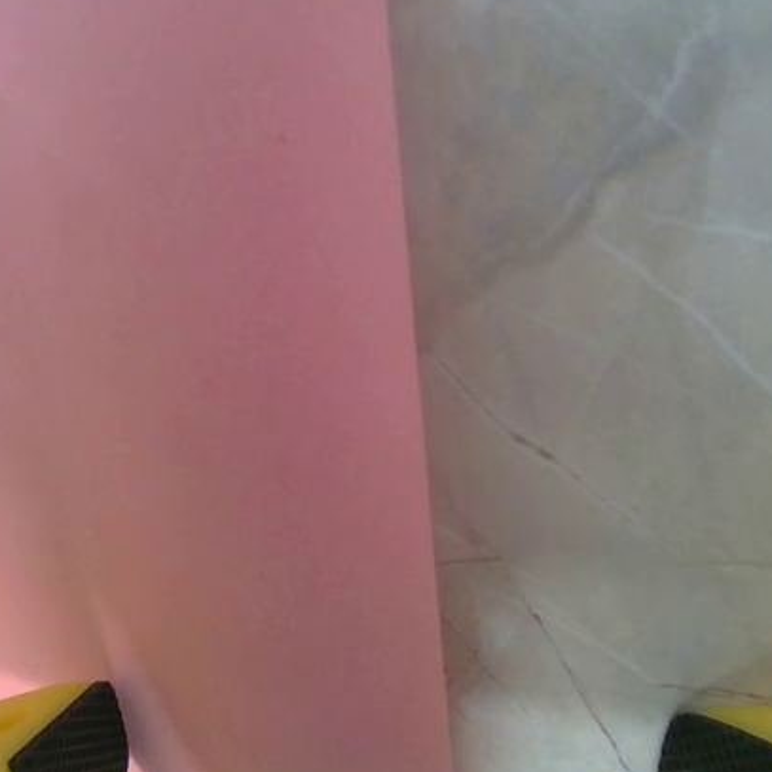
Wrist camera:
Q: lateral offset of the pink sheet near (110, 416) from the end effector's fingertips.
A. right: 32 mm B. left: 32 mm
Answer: B
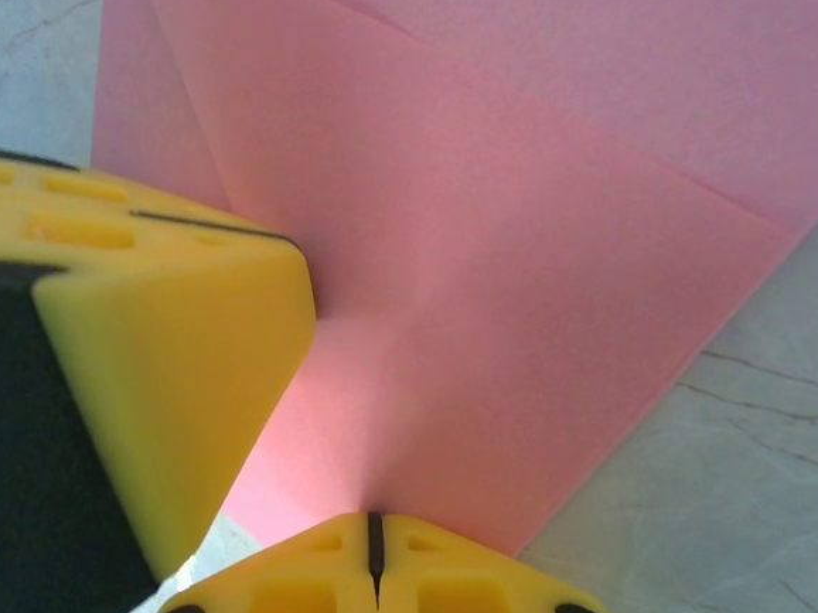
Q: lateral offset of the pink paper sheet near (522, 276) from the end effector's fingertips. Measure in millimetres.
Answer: right: 17 mm
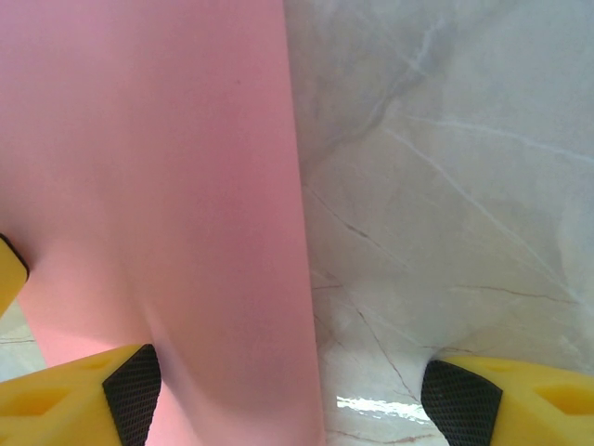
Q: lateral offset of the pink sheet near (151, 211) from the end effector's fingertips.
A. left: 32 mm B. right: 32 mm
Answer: A
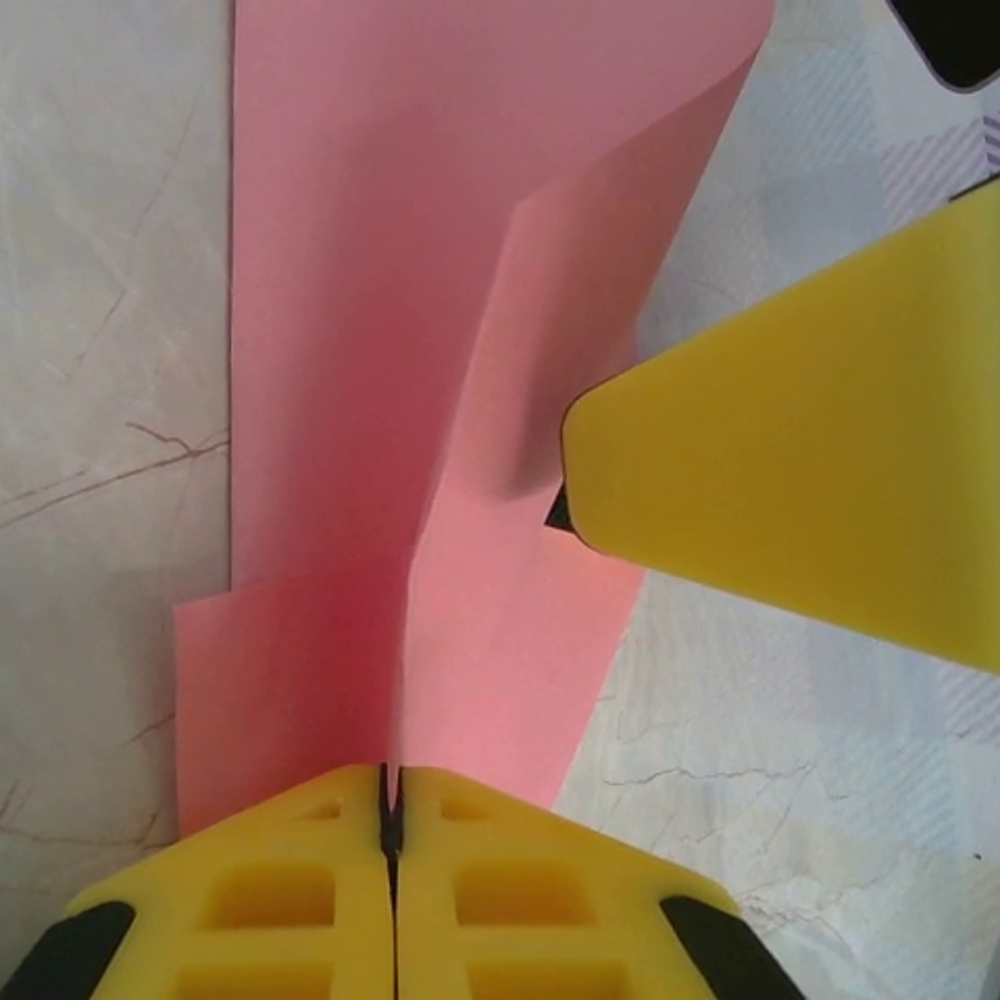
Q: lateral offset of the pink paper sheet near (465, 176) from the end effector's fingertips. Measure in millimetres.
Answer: right: 11 mm
